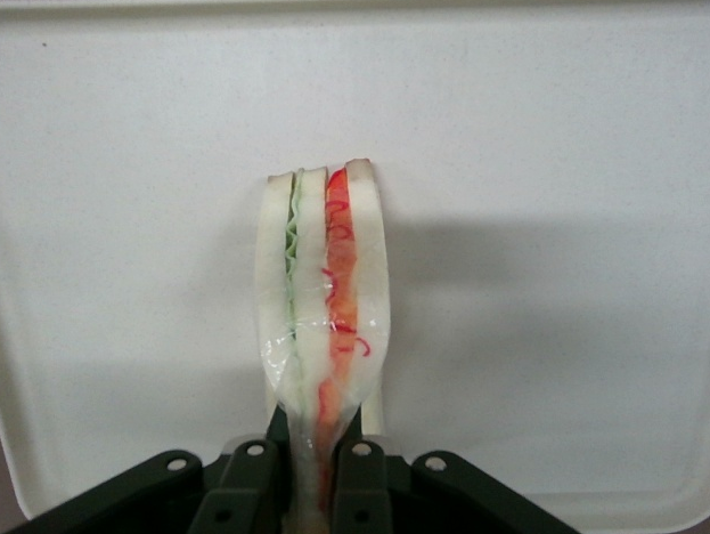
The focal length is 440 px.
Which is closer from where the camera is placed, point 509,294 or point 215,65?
point 215,65

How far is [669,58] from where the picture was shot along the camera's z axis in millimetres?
188

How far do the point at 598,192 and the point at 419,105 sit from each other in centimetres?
9.1

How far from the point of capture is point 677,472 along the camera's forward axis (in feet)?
0.782

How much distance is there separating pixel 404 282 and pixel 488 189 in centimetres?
5.7

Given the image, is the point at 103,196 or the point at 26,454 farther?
the point at 26,454

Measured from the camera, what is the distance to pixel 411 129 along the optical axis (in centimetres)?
19.5

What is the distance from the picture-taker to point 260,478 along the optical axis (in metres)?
0.104

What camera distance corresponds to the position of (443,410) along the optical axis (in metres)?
0.228

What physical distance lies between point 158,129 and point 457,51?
133mm

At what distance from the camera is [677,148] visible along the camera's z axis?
0.197 metres

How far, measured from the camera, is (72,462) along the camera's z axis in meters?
0.236

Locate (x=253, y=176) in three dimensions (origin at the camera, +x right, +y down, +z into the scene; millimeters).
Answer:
(-46, -41, 200)

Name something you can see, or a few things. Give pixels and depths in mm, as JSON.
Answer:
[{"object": "sandwich", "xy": [324, 325], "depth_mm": 145}, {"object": "cream tray", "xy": [557, 223], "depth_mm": 205}]

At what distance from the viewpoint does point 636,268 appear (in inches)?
8.27

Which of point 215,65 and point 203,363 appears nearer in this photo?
point 215,65

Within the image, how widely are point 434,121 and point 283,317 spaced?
11.0 cm

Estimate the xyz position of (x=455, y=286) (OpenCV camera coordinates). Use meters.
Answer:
(0.048, 0.010, 0.212)
